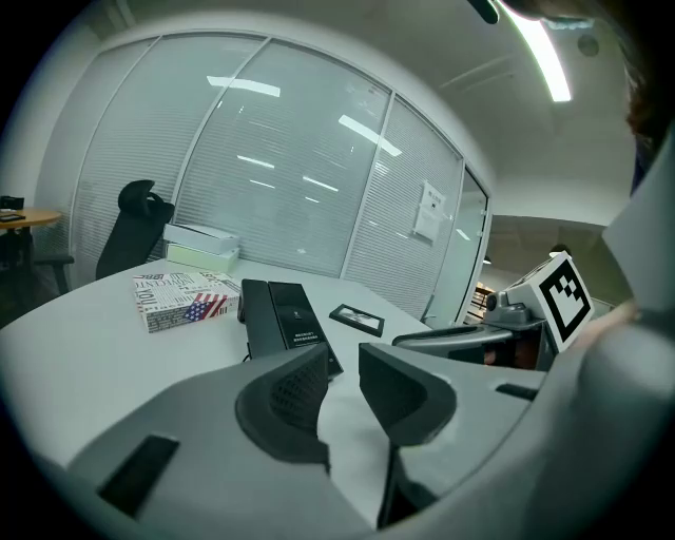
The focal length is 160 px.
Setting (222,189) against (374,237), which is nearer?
(222,189)

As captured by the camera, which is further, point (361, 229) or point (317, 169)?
point (361, 229)

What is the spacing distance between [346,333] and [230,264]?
0.518 m

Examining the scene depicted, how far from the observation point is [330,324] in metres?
0.401

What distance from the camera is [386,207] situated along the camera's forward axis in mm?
1098

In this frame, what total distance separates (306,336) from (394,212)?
1149 millimetres

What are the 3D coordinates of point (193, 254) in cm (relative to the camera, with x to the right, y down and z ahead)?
(-51.3, -4.7, 44.7)

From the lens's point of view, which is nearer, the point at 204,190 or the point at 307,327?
the point at 307,327

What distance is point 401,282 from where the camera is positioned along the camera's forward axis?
4.234ft

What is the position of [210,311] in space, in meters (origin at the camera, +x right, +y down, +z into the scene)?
(-0.251, 0.085, 0.256)

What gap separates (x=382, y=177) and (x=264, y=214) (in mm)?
839

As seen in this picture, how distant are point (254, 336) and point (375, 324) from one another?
349 mm

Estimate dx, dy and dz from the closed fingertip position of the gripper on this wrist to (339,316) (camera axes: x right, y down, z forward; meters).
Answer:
(-0.008, 0.083, 0.322)

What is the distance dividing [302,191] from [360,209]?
39.0 centimetres

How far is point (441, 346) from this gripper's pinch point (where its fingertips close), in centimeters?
7.3

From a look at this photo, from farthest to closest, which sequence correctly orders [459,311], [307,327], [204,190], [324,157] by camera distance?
[459,311], [324,157], [204,190], [307,327]

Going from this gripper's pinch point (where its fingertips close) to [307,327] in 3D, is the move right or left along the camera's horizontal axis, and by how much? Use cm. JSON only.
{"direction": "left", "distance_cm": 5.9}

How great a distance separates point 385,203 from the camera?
1087 mm

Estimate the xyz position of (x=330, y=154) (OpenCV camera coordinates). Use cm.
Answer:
(-5.2, -70.9, 87.2)

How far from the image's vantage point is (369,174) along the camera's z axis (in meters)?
0.993

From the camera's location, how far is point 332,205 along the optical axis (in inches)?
37.35

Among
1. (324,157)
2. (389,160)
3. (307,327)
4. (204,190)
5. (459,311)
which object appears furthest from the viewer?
(459,311)

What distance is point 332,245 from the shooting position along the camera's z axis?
1003 mm

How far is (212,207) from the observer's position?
0.700 meters

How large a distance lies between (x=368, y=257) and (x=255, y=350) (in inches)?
40.07

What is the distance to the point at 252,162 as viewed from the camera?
0.727 m

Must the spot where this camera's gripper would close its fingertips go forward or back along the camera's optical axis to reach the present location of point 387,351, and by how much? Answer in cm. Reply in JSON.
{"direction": "back", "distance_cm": 1.9}
